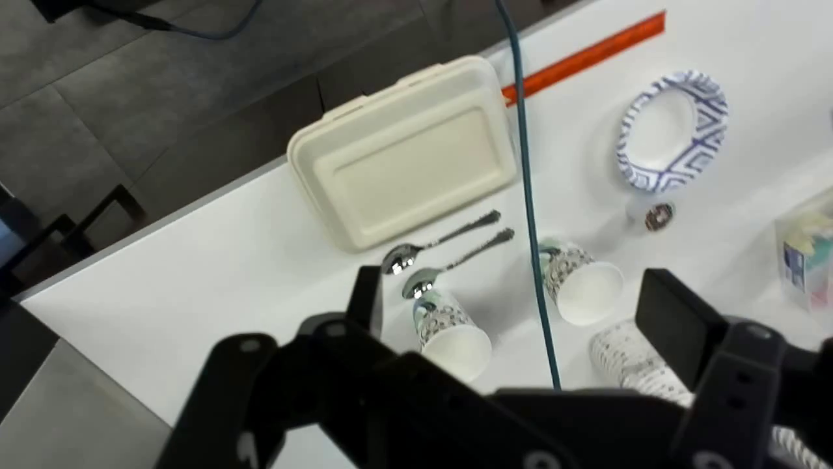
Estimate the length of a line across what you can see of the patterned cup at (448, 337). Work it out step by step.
Real size ≈ 12.1 cm
Edges: (416, 301), (480, 373)
Size in pixels = √((480 - 416)² + (373 - 301)²) = 96 px
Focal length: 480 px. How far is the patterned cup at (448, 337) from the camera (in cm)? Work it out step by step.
Depth = focal length × real size / size in pixels = 480 × 12.1 / 96 = 60.5 cm
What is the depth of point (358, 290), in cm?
13.9
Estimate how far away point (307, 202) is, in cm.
54.3
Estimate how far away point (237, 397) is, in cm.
9.1
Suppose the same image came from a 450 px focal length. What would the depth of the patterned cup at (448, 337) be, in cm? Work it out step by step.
Depth = focal length × real size / size in pixels = 450 × 12.1 / 96 = 56.7 cm
